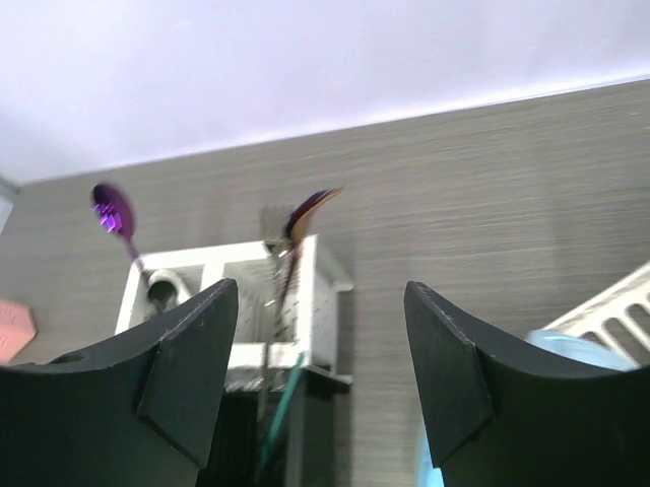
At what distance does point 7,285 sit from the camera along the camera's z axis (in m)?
0.622

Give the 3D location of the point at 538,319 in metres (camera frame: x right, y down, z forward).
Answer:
(0.201, 0.072, 0.374)

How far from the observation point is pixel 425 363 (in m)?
0.121

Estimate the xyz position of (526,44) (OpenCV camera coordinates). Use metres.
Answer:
(0.223, -0.222, 0.438)

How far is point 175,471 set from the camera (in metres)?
0.092

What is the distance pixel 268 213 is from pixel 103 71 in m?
0.362

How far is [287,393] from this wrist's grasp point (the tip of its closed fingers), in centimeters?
16.2

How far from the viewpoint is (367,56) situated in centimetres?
46.0

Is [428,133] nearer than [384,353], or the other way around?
[384,353]

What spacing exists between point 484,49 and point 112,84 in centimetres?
46.3

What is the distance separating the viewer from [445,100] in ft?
1.668

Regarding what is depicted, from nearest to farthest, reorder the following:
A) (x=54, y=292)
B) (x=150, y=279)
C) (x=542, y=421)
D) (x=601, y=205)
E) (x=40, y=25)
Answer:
(x=542, y=421)
(x=150, y=279)
(x=601, y=205)
(x=40, y=25)
(x=54, y=292)

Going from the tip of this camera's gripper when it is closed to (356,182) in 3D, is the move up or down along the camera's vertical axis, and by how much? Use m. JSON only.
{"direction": "up", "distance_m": 0.095}

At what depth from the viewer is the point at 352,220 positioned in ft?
1.580

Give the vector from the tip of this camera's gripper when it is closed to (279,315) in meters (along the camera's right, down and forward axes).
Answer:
(-0.039, 0.046, 0.203)

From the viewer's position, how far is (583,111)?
45.1 cm

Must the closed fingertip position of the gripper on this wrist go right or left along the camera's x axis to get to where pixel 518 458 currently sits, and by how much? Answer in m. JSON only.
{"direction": "right", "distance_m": 0.035}

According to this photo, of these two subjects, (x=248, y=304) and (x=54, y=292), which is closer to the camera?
(x=248, y=304)

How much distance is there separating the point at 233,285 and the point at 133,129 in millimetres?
542

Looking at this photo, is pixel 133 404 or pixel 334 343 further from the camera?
pixel 334 343

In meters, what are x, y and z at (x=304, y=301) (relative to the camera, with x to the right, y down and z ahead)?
(-0.017, 0.046, 0.311)

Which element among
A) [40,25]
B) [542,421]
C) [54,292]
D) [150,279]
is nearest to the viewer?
[542,421]

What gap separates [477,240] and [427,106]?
20.1 cm

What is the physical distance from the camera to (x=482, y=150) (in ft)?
1.536

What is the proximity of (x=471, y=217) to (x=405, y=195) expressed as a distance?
81mm

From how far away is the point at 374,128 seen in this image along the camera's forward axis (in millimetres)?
532

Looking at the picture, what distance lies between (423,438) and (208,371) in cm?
30.9
